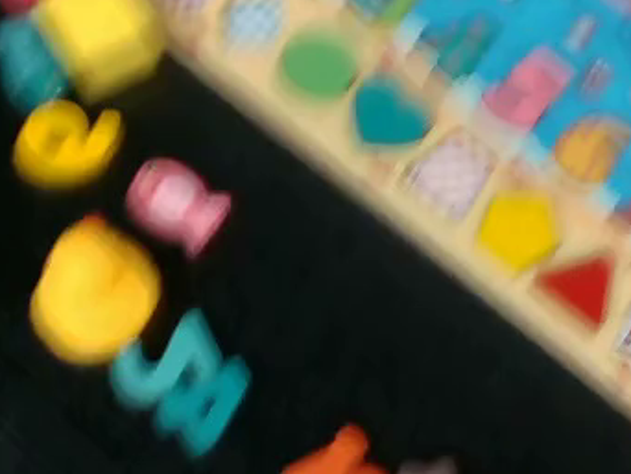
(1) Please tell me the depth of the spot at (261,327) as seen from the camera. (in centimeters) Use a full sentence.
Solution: Seen from the camera, the spot at (261,327) lies at a depth of 47.5 cm.
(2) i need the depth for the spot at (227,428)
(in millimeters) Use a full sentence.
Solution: From where the picture was taken, the spot at (227,428) is about 466 mm away.
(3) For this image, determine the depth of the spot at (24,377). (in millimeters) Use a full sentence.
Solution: The range from the camera to the spot at (24,377) is 471 mm.
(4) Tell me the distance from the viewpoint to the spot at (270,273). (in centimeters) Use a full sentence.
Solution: The estimated depth of the spot at (270,273) from the camera is 48.1 cm.
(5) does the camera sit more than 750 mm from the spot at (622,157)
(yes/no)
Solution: no
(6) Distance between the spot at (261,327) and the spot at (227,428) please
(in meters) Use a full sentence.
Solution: In the real scene, the spot at (261,327) and the spot at (227,428) are separated by 0.044 m, point to point.
